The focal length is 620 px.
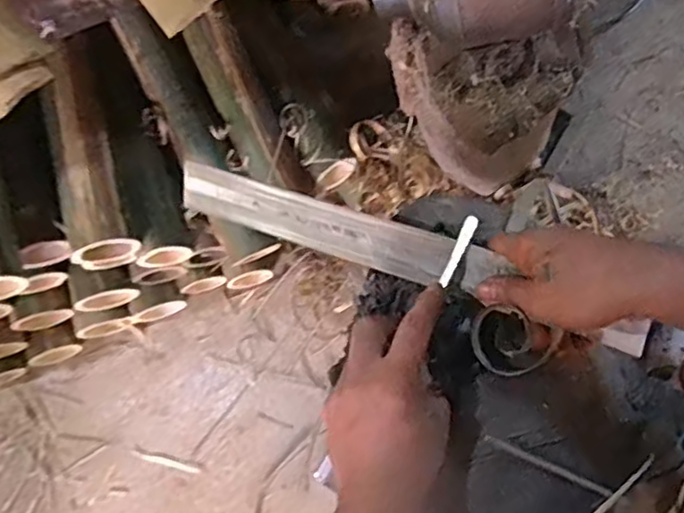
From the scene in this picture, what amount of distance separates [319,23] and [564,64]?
1.679 feet

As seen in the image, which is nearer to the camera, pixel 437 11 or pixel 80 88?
pixel 437 11

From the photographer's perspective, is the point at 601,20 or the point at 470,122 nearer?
the point at 470,122

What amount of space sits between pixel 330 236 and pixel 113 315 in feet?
2.043

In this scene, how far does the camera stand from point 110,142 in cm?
88.5

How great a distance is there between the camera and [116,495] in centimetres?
101.9

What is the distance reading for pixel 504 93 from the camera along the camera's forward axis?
65.1cm

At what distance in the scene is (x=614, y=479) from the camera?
0.411 meters

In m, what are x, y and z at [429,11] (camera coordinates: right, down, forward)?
(0.080, -0.220, 0.539)

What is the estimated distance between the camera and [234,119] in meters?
0.914

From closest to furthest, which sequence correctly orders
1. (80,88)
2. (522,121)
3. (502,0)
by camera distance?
(502,0) < (522,121) < (80,88)

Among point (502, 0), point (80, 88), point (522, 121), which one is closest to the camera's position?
point (502, 0)

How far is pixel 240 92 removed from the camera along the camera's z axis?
90.8 cm

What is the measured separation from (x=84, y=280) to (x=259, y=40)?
0.444m

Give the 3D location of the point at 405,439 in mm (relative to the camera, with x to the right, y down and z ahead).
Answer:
(43, 113, 391)

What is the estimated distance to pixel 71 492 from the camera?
3.395ft

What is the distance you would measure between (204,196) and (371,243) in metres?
0.150

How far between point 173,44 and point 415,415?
0.712m

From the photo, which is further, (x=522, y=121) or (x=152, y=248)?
(x=152, y=248)

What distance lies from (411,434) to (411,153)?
1.996 ft

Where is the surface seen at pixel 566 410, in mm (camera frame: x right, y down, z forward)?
(159, 110, 418)

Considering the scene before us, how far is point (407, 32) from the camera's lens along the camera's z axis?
2.244 ft

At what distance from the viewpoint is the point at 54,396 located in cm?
107.6
